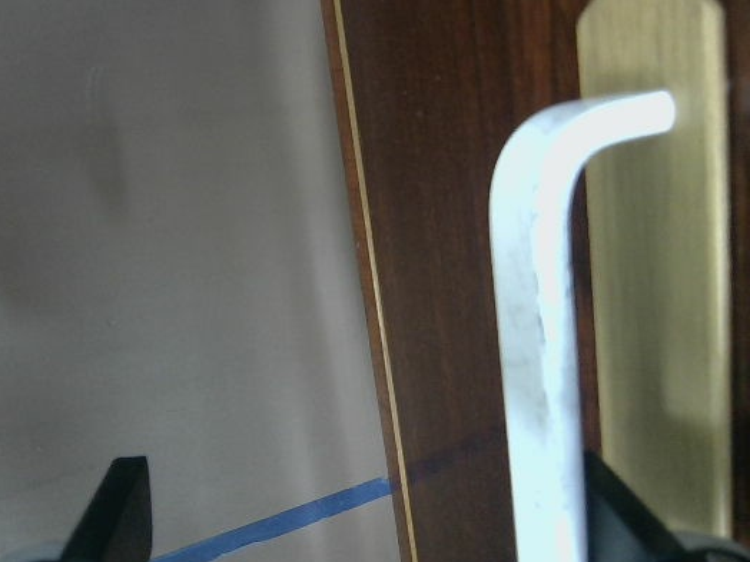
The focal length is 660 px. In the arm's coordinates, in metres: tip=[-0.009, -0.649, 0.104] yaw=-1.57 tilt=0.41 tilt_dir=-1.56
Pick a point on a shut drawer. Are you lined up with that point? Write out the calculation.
Shut drawer: at (451, 242)
Where the gripper would land: (215, 347)
Gap right in the image: about 0.051 m
Gap up in the image: about 0.048 m
Image right, in the arm's axes = (cos(yaw), sin(yaw)) = (cos(-1.57), sin(-1.57)) = (0.001, -1.000)
Image up, in the arm's axes = (-sin(yaw), cos(yaw)) = (1.000, 0.001)
Move = gap right * image right + gap up * image up = 0.051 * (0.001, -1.000) + 0.048 * (1.000, 0.001) = (0.048, -0.051) m
New position = tip + move = (-0.009, -0.649) + (0.048, -0.051) = (0.039, -0.700) m
Distance to move = sqrt(0.048^2 + (-0.051)^2) = 0.070 m
Lined up (within 0.02 m)? 0.070 >= 0.02, so no
